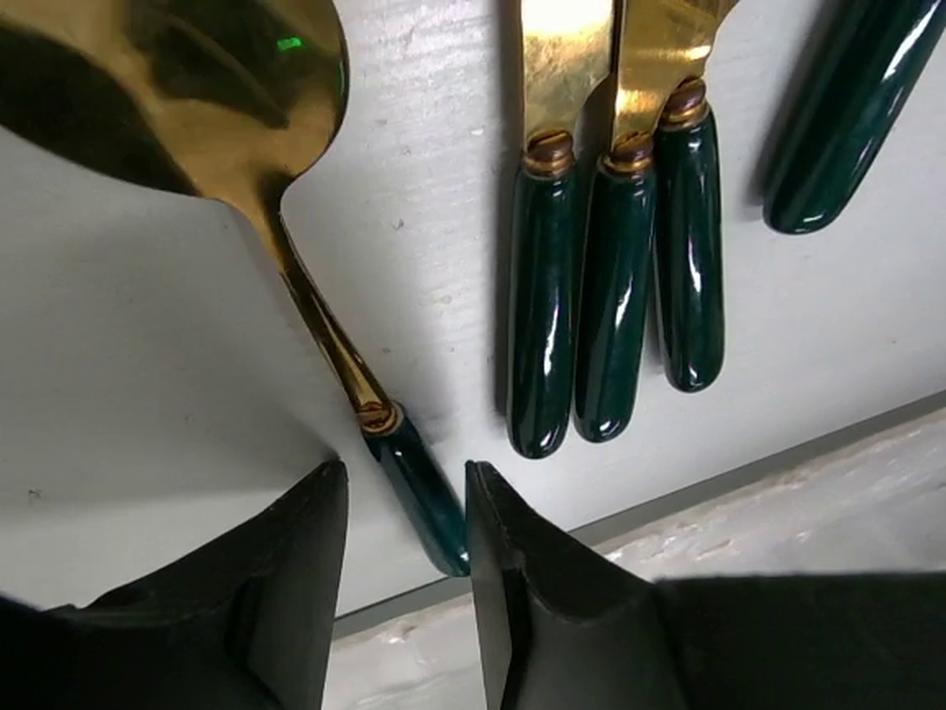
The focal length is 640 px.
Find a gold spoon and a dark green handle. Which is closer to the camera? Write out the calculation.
Gold spoon: pixel (212, 99), depth ≈ 7.0 cm
Dark green handle: pixel (882, 45), depth ≈ 9.4 cm
Compare the depths: 7.0 < 9.4
Closer: gold spoon
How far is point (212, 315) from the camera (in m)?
0.10
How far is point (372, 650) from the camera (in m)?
0.25
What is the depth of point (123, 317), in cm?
9.6
